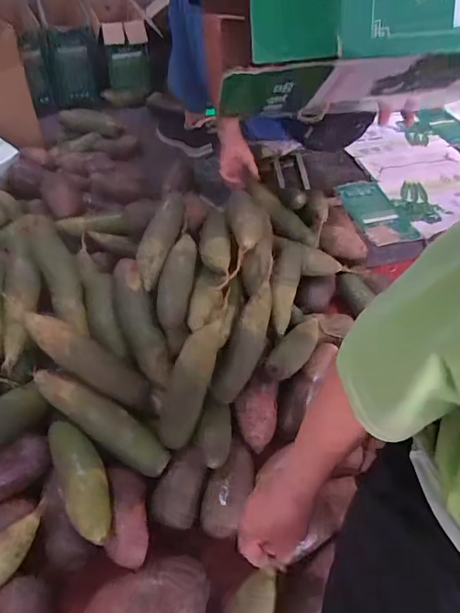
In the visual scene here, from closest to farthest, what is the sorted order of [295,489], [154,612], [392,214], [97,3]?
[295,489] → [154,612] → [392,214] → [97,3]

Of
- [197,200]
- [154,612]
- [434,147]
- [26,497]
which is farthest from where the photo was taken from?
[434,147]

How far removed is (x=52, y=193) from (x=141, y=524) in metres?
0.790

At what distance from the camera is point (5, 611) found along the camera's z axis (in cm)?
55.8

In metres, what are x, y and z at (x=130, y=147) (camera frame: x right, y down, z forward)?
(-0.315, -0.504, 1.374)

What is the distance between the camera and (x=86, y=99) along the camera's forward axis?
1650mm

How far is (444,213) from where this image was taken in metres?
1.219

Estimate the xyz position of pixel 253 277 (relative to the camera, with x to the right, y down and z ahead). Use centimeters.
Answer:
(4.2, -5.2, 78.8)

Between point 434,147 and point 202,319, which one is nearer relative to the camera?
point 202,319

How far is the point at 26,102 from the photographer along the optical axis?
130.7 cm

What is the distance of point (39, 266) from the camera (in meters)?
0.718

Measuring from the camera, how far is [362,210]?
1220 mm

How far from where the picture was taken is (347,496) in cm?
64.7

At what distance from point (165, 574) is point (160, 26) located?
63.91 inches

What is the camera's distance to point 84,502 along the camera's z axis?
22.06 inches

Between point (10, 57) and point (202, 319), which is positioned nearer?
point (202, 319)

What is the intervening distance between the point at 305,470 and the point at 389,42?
39.1cm

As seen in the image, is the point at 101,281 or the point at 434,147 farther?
the point at 434,147

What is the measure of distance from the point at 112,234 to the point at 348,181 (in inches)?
29.79

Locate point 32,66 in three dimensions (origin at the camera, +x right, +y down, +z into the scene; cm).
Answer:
(-68.1, -82.8, 148.8)

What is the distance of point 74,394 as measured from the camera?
655 millimetres

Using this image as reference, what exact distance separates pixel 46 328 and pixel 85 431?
6.41 inches

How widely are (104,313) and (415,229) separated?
851 millimetres
